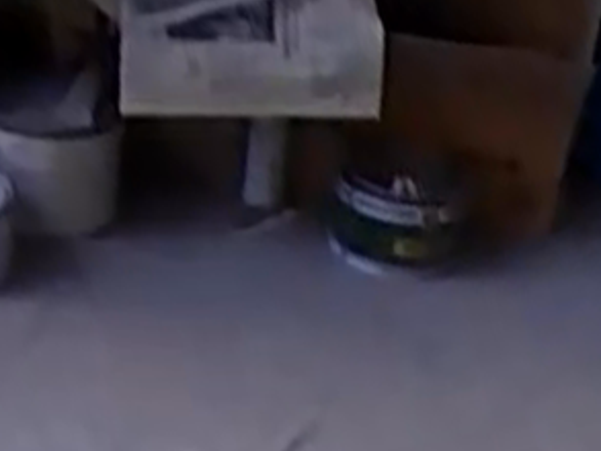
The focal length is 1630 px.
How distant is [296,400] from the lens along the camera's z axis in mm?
1503

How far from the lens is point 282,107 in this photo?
1578 mm

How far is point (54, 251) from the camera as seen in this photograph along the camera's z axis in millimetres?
1749

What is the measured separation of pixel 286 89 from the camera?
156.5 cm

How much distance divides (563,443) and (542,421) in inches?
1.35

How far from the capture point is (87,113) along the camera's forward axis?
1.684 m

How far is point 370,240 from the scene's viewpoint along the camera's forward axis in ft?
5.710

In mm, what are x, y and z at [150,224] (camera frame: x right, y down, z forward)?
(-164, -1, 1811)

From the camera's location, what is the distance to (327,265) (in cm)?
175.1

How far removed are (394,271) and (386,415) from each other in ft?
0.829

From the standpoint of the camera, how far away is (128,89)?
5.297ft

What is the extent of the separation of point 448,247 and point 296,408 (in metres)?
0.297

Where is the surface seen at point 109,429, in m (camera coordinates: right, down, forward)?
(-0.166, 0.178, 1.425)

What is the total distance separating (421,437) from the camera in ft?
4.872

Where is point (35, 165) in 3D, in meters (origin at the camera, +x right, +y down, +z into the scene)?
(-0.270, -0.061, 1.693)
